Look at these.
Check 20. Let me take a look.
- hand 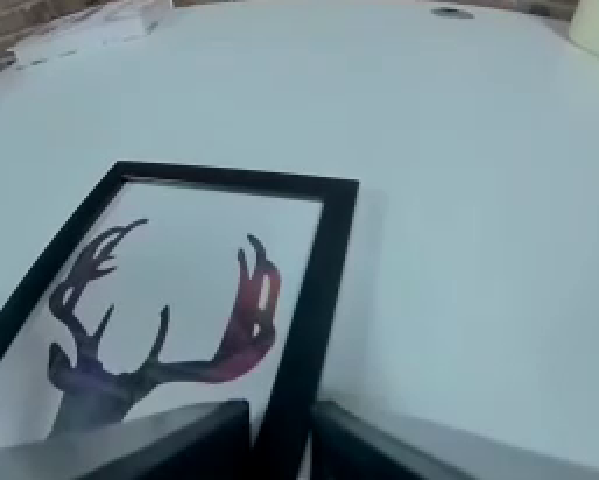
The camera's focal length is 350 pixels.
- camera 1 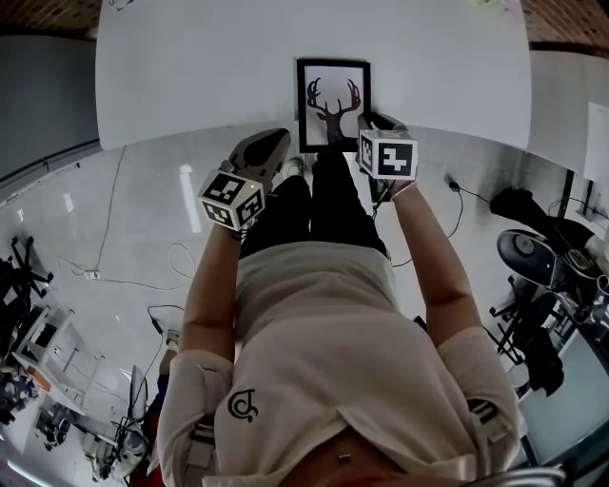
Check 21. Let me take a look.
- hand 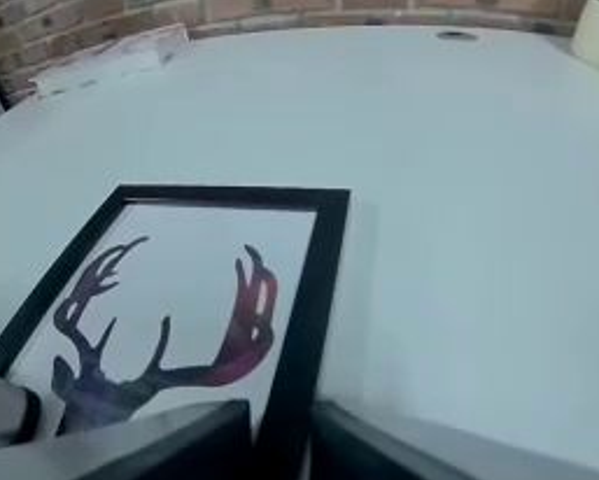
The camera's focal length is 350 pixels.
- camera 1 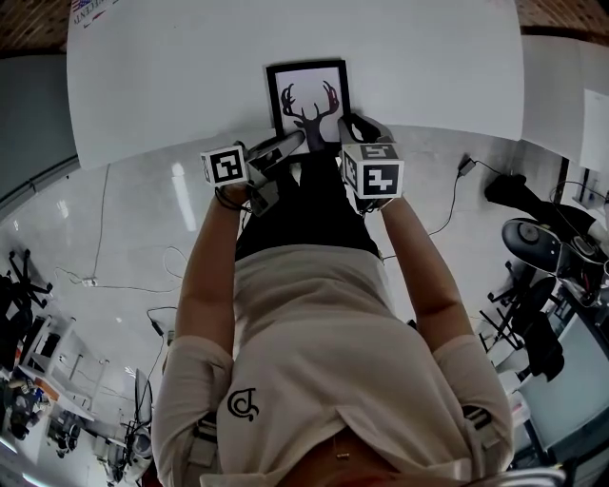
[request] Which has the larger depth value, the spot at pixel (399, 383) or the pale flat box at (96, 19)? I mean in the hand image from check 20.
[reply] the pale flat box at (96, 19)
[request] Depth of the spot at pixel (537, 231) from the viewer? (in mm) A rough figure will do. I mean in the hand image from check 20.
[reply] approx. 171 mm
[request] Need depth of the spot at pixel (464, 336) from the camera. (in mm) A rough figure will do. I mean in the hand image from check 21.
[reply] approx. 134 mm
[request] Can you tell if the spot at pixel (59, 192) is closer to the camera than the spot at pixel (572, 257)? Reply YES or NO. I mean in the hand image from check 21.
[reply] NO
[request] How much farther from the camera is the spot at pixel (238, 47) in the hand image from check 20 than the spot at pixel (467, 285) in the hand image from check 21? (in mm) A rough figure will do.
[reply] 212 mm
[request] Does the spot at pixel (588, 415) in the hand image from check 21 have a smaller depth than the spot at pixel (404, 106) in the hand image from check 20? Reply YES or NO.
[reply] YES
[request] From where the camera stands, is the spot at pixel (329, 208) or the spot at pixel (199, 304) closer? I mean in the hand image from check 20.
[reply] the spot at pixel (199, 304)
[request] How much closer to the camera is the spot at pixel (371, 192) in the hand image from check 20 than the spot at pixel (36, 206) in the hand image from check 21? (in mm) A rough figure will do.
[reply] 47 mm
